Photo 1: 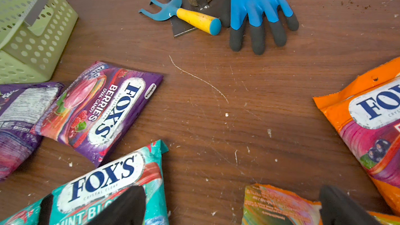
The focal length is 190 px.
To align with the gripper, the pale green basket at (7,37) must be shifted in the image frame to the right.
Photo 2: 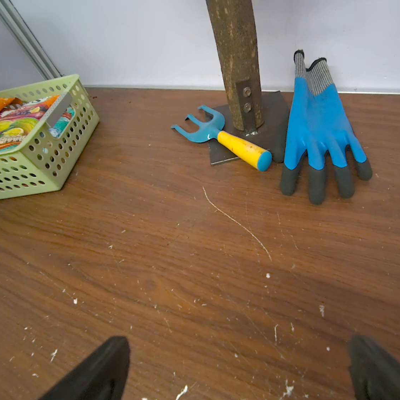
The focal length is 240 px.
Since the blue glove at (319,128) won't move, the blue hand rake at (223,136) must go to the right in the image to meet it.
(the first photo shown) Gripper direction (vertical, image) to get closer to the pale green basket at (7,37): up.
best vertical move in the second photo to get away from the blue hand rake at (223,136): down
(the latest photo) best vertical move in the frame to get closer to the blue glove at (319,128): up
